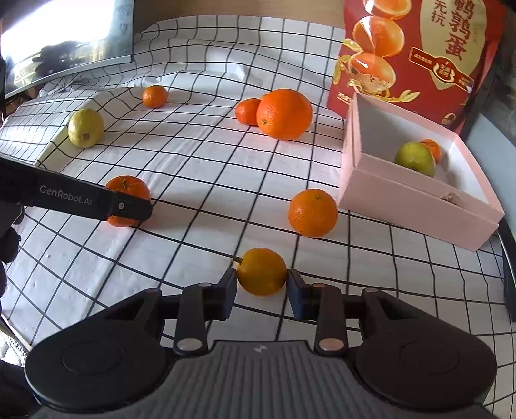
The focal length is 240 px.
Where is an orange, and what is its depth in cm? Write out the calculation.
Pixel: (312, 210)
Opposite edges: (288, 213), (338, 213)
Apparent size = 338 - 288 = 50 px
Actual size ≈ 4.2 cm
Distance = focal length × actual size / apparent size = 240 × 4.2 / 50 = 20.2 cm
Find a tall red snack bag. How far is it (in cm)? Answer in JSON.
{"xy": [420, 55], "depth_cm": 24.2}
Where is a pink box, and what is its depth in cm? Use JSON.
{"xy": [377, 188], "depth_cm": 20.9}
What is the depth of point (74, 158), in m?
0.276
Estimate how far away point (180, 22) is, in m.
0.381
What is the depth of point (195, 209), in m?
0.226
